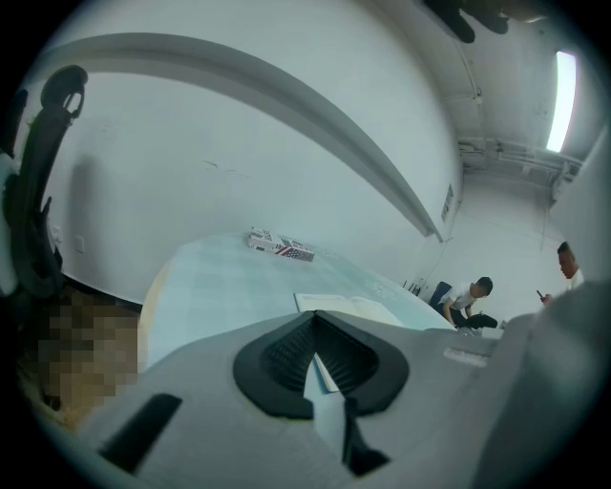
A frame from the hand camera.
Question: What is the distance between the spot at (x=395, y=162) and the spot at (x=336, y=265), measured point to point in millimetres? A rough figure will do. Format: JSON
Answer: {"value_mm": 885}

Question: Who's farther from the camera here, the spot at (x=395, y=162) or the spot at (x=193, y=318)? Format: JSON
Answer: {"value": "spot at (x=395, y=162)"}

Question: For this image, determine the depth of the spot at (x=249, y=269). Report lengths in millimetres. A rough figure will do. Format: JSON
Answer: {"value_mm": 331}

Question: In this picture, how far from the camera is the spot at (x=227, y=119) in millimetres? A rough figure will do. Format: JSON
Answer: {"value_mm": 519}

